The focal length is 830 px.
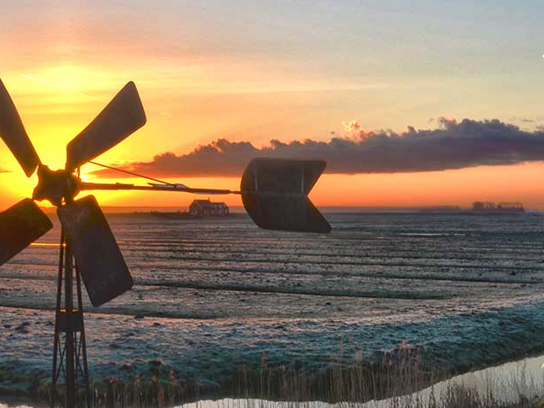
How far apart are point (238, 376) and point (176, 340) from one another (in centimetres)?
443

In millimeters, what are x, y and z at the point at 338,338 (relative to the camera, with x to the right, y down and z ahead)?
(2313, 4684, 28382)

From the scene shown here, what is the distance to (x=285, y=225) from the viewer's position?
1178cm

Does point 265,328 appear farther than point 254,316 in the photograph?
No

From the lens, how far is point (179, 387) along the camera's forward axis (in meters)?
24.2

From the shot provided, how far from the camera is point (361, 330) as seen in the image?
97.4 feet

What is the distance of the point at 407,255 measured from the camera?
78.0m

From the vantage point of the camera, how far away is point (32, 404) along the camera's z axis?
2413 cm

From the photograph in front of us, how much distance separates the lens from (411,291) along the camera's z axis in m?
45.9

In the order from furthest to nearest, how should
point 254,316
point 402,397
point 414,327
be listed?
point 254,316 > point 414,327 > point 402,397

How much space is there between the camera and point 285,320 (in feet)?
108

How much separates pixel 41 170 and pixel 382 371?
14.6m

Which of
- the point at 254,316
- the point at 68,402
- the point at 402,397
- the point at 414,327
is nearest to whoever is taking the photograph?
the point at 68,402

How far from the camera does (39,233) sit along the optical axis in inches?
493

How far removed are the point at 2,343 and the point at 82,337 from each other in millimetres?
18518

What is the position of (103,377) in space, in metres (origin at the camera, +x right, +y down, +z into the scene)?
(-4.83, 5.06, 24.12)

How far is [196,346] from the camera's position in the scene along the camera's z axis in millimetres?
27662

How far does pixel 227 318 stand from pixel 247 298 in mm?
8113

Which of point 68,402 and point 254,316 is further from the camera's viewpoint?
point 254,316

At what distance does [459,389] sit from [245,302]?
910 inches

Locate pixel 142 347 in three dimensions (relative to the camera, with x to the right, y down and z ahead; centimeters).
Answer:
(-427, 481, 2776)

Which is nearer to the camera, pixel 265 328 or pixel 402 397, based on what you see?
pixel 402 397

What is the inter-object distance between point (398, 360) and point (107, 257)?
16.2 meters
